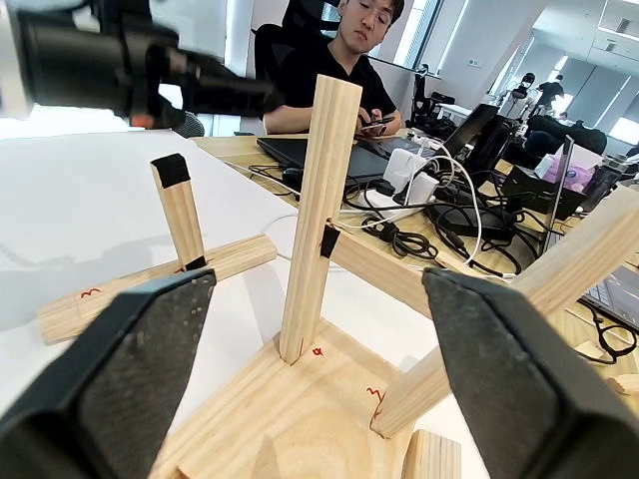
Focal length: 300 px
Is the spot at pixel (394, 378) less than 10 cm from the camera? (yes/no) No.
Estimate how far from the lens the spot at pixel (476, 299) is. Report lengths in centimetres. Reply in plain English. The depth of the spot at pixel (476, 299) is 7.2 cm.
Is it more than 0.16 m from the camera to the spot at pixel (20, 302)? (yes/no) Yes.
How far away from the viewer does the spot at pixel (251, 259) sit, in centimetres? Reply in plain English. The depth of the spot at pixel (251, 259) is 36.9 cm.
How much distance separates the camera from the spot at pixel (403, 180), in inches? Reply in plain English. The camera is separated from the spot at pixel (403, 180) by 25.2 in.
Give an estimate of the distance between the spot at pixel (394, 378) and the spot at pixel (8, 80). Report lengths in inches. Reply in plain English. Going straight from the spot at pixel (394, 378) to the spot at pixel (8, 80) covers 12.6 in.
